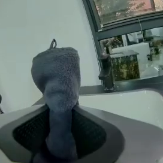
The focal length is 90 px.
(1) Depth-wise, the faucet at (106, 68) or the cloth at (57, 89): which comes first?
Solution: the cloth
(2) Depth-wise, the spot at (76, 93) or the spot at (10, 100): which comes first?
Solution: the spot at (76, 93)
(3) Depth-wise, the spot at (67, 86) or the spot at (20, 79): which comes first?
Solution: the spot at (67, 86)
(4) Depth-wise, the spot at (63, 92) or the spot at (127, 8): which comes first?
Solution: the spot at (63, 92)
